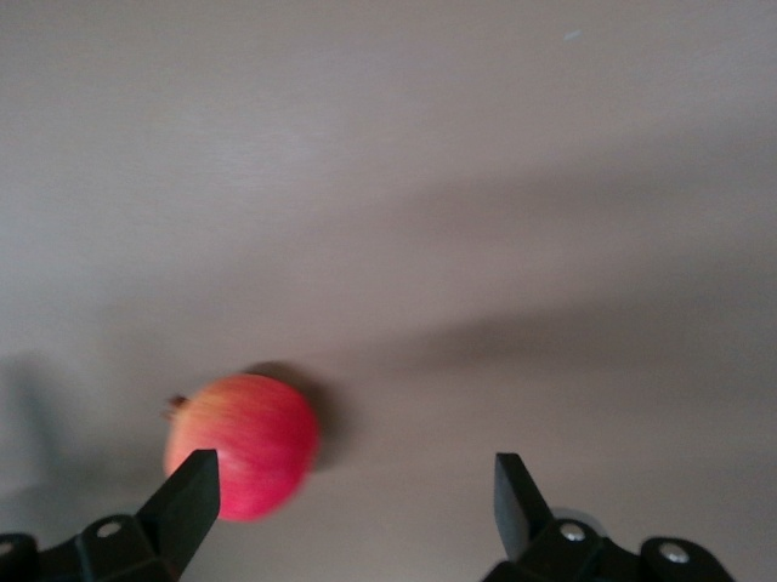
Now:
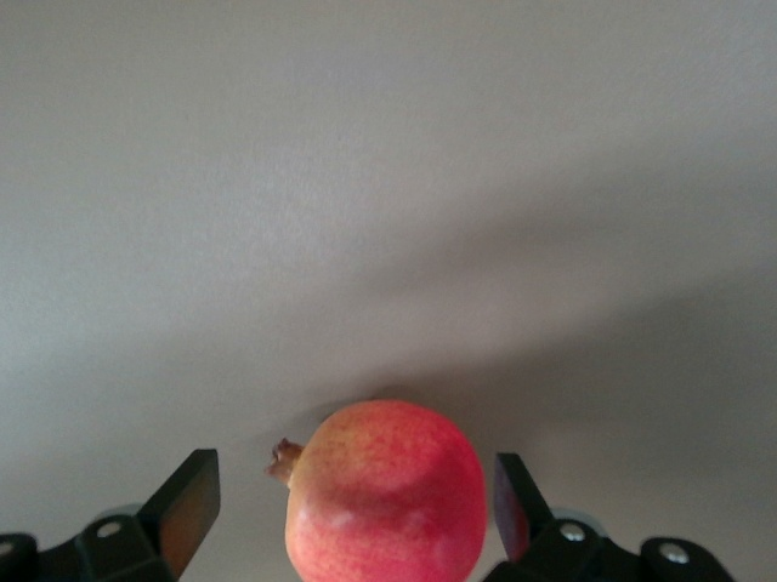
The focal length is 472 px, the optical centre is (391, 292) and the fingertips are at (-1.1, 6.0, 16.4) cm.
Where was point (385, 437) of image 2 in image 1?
[239, 402]
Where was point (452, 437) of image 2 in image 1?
[289, 405]
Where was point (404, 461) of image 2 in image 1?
[248, 420]
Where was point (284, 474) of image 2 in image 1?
[170, 418]
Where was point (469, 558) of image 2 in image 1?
[288, 488]
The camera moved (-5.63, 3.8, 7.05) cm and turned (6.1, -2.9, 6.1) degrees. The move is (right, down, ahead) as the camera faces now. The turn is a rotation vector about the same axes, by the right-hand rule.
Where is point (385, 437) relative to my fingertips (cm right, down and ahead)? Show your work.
Match in image 1: (239, 402)
Lens distortion: small
With the camera's turn undone = (239, 402) rotated by (-6.1, 2.9, -6.1) degrees = (276, 469)
Shift in x = 276 - 385 = -109 px
Pixels from centre = 276 - 391 = -115 px
Depth = (focal length · move right - pixels from centre · move ahead) / shift = (472 · (-5.63) - (-115) · 7.05) / (-109) = (-2657.36 - (-810.75)) / (-109) = -1846.61 / (-109) = 16.9 cm
Right of the camera = (x - centre x) · depth / focal length = (385 - 391) · 16.9 / 472 = -0.2 cm
Down from the camera = (y - centre y) · depth / focal length = (437 - 292) · 16.9 / 472 = 5.2 cm
Offset = (right, down, depth) - fingertips = (-0.2, 5.2, 16.9) - (-1.1, 6.0, 16.4) = (0.9, -0.8, 0.5) cm
Would closing now pinch that exact spot? maybe
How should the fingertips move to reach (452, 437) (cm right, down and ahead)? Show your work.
Match in image 1: (289, 405)
Lens distortion: small
With the camera's turn undone = (289, 405) rotated by (-6.1, 2.9, -6.1) degrees = (326, 468)
Shift in x = 326 - 452 = -126 px
Pixels from centre = 326 - 391 = -65 px
Depth = (focal length · move right - pixels from centre · move ahead) / shift = (472 · (-5.63) - (-65) · 7.05) / (-126) = (-2657.36 - (-458.25)) / (-126) = -2199.11 / (-126) = 17.5 cm
Right of the camera = (x - centre x) · depth / focal length = (452 - 391) · 17.5 / 472 = 2.3 cm
Down from the camera = (y - centre y) · depth / focal length = (437 - 292) · 17.5 / 472 = 5.4 cm
Offset = (right, down, depth) - fingertips = (2.3, 5.4, 17.5) - (-1.1, 6.0, 16.4) = (3.4, -0.6, 1.1) cm
Would closing now pinch that exact spot? maybe
